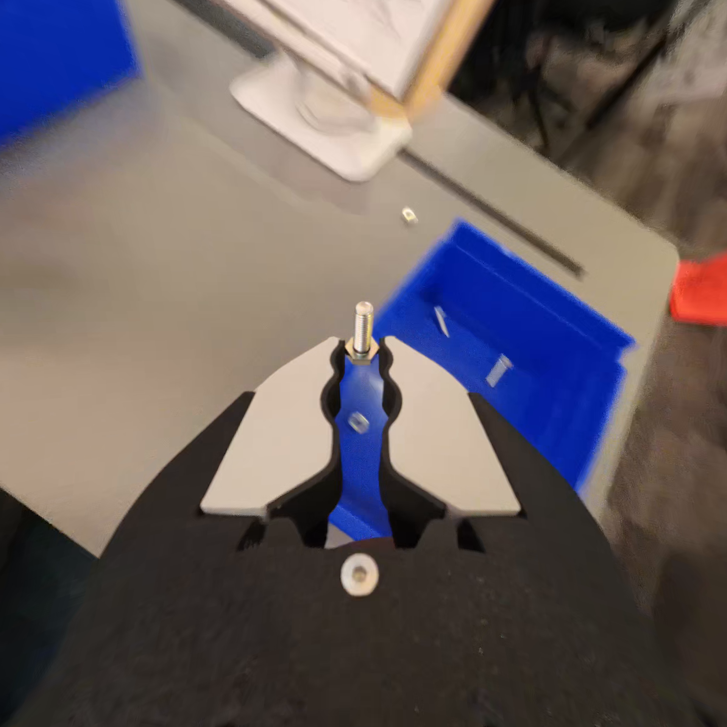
Between the white flat-based stand at (334,139) and the spot at (350,298), how far is it?
[A] 5.5 in [B] 3.0 in [C] 9.9 in
C

Using depth, how far is the small silver hex nut at (358,423) from the open blue plastic bin at (543,354)?
[A] 2.9 in [B] 9.3 in [C] 5.2 in
B

Which of the silver threaded steel bolt at (362,328) and the white flat-based stand at (334,139) is at the front, depth-wise?
[A] the white flat-based stand [B] the silver threaded steel bolt
B

Let me know the depth of the small silver hex nut at (358,423).
[A] 12.8 in [B] 7.6 in
A

distance from camera to the spot at (78,329)?
[A] 11.9 in [B] 24.7 in
A

